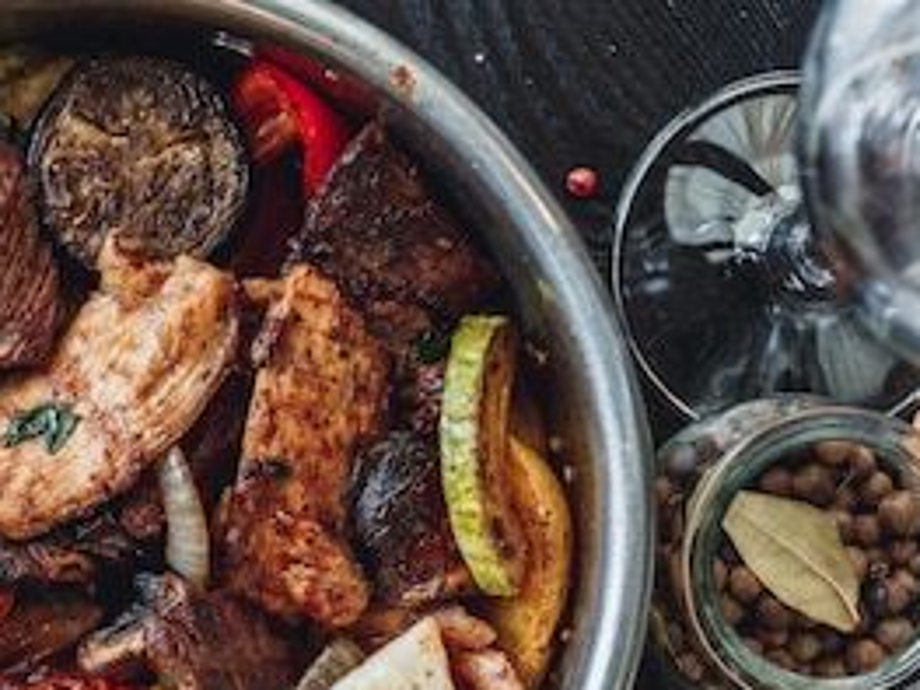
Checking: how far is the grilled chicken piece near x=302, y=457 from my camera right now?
63.2 centimeters

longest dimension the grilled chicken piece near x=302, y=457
6.3 centimeters

